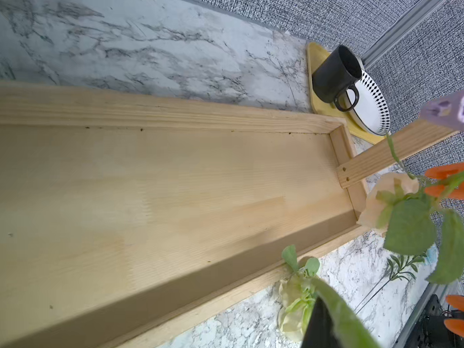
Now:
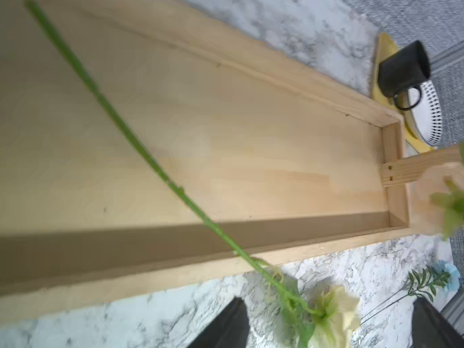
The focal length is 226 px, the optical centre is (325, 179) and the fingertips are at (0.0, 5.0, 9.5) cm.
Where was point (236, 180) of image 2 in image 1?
[185, 232]
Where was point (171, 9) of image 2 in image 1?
[71, 97]
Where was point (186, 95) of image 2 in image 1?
[112, 169]
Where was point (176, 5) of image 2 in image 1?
[74, 93]
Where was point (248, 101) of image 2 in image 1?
[182, 153]
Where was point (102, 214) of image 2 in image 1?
[50, 311]
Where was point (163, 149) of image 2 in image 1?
[98, 229]
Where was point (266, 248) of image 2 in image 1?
[232, 286]
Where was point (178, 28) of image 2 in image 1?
[84, 111]
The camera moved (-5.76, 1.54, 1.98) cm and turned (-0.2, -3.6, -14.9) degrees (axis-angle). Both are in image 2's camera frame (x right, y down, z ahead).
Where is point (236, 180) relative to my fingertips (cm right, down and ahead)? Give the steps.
Same point in image 1: (185, 232)
Lens distortion: small
Without the rotation = (185, 232) rotated by (0.2, 3.6, 14.9) degrees = (196, 195)
Shift in x = 196 - 236 = -40 px
Pixels from centre = 196 - 325 = -129 px
Depth = (focal length * move right - pixels from centre * move ahead) / shift = (226 * (-5.76) - (-129) * 1.98) / (-40) = (-1301.76 - (-255.42)) / (-40) = -1046.34 / (-40) = 26.2 cm
Right of the camera = (x - centre x) * depth / focal length = (236 - 325) * 26.2 / 226 = -10.3 cm
Down from the camera = (y - centre y) * depth / focal length = (180 - 179) * 26.2 / 226 = 0.1 cm
From the fingertips = (right, down, depth) - fingertips = (-10.3, 0.1, 26.2) - (0.0, 5.0, 9.5) = (-10.3, -4.9, 16.7) cm
Between the fingers? no
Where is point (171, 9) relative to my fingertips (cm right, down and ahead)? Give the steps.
Same point in image 1: (71, 97)
Lens distortion: small
Without the rotation = (71, 97) rotated by (0.2, 3.6, 14.9) degrees = (128, 44)
Shift in x = 128 - 171 = -43 px
Pixels from centre = 128 - 325 = -197 px
Depth = (focal length * move right - pixels from centre * move ahead) / shift = (226 * (-5.76) - (-197) * 1.98) / (-43) = (-1301.76 - (-390.06)) / (-43) = -911.7 / (-43) = 21.2 cm
Right of the camera ~ -14.5 cm
Down from the camera ~ -15.1 cm
From the fingertips = (right, down, depth) - fingertips = (-14.5, -15.1, 21.2) - (0.0, 5.0, 9.5) = (-14.5, -20.1, 11.7) cm
Between the fingers? no
